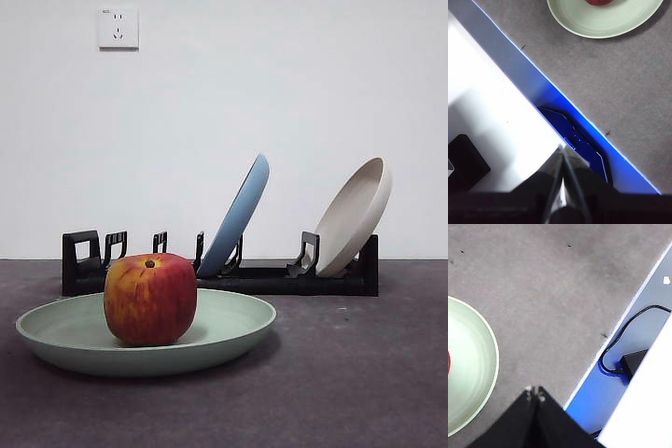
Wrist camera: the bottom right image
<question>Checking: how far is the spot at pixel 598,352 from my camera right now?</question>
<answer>19 in.</answer>
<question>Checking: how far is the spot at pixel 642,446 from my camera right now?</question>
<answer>17 in.</answer>
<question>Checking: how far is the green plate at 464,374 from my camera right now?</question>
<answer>18 in.</answer>
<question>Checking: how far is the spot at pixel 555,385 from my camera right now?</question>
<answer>18 in.</answer>
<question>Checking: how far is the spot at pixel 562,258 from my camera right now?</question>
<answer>22 in.</answer>
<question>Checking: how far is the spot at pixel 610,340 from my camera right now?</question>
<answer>20 in.</answer>
